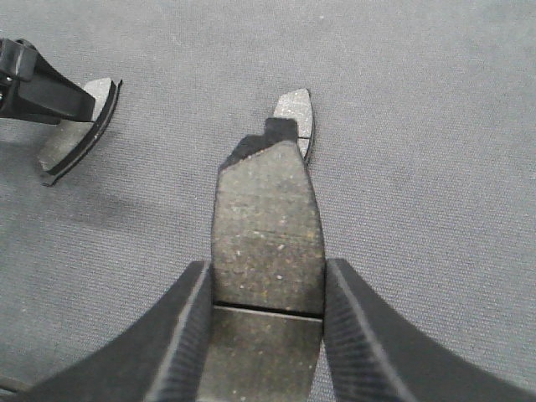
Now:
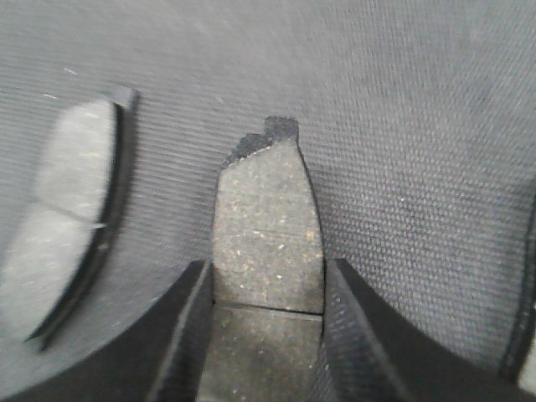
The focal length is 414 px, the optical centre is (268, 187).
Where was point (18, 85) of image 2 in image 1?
hidden
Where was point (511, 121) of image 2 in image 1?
[268, 88]
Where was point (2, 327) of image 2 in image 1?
[26, 179]
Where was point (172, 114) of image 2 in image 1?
[133, 89]
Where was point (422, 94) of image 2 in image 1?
[237, 80]
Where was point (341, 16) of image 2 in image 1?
[210, 56]
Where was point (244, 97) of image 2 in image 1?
[167, 82]
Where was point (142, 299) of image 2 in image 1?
[106, 161]
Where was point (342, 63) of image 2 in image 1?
[208, 71]
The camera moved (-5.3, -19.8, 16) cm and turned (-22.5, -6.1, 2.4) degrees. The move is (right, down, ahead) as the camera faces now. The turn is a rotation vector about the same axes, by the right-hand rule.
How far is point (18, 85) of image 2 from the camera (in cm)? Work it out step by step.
Same point in image 1: hidden, so can't triangulate
Estimated depth ≈ 19.3 cm
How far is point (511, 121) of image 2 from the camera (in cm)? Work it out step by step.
Same point in image 1: (268, 88)
Lens distortion: small
With the camera's turn undone = (268, 88) rotated by (22.5, 6.1, -2.4) degrees = (308, -116)
Shift in y = -116 - 121 = -237 px
Pixels from centre = -116 - 187 = -303 px
Depth = (focal length · move down - pixels from centre · move ahead) / shift = (414 · (-19.8) - (-303) · 16) / (-237) = (-8197.2 - (-4848)) / (-237) = -3349.2 / (-237) = 14.1 cm
